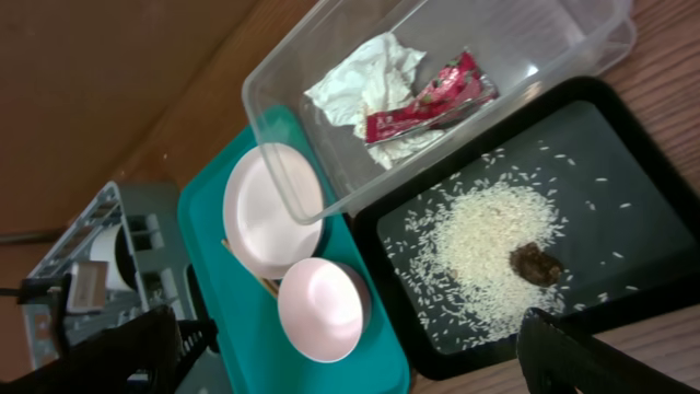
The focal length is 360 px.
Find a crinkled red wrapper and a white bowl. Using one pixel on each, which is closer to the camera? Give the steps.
Crinkled red wrapper: pixel (457, 92), depth ≈ 35.0 cm
White bowl: pixel (324, 302), depth ≈ 45.6 cm
Depths: 35.0 < 45.6
Closer to the camera: crinkled red wrapper
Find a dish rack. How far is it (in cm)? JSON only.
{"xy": [137, 206], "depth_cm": 57.0}
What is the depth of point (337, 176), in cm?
45.0
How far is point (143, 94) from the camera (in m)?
0.61
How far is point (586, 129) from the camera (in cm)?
30.7
